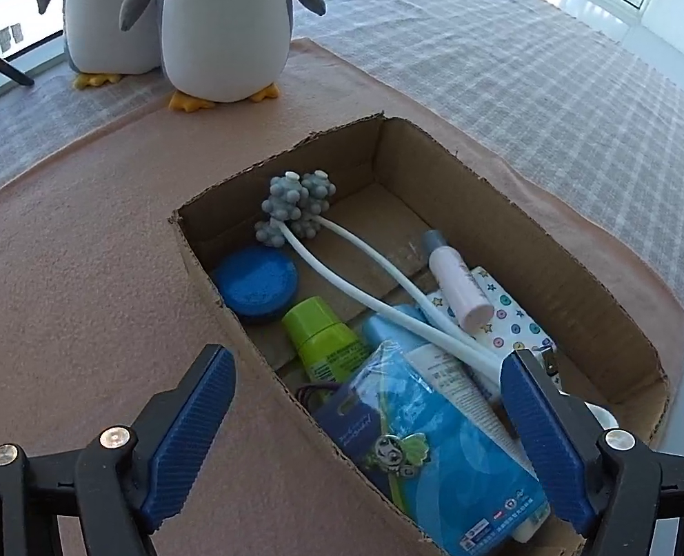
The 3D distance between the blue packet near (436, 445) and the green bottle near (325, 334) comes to 8 cm.
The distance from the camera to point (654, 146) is 45 cm.
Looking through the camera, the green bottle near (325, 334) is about 22 cm away.
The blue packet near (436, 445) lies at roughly 18 cm from the camera.
